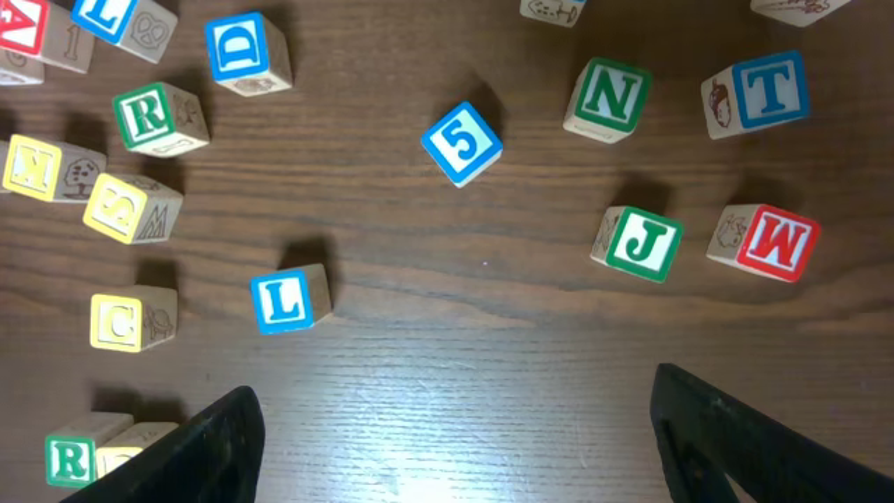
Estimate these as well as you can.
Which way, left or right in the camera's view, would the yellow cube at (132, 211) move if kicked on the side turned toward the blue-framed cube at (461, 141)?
left

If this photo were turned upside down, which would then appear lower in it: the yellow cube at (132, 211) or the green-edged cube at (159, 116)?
the green-edged cube

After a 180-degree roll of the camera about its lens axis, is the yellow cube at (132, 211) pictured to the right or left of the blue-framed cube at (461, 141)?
right

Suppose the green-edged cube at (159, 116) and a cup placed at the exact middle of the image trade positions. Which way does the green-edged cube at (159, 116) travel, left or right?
right

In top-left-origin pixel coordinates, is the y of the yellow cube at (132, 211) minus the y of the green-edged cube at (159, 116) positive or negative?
positive

